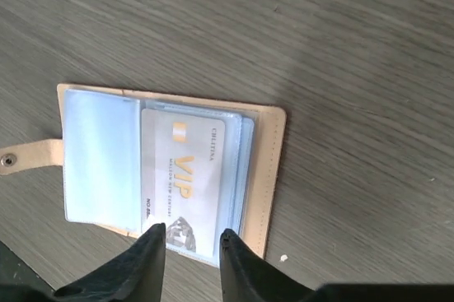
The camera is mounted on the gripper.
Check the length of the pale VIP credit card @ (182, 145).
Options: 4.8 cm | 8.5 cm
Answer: 8.5 cm
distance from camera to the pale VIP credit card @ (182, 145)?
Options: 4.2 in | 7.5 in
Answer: 7.5 in
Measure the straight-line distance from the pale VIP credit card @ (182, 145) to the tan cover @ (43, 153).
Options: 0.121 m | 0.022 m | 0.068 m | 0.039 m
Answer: 0.121 m
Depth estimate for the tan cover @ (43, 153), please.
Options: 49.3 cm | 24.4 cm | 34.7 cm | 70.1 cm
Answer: 24.4 cm
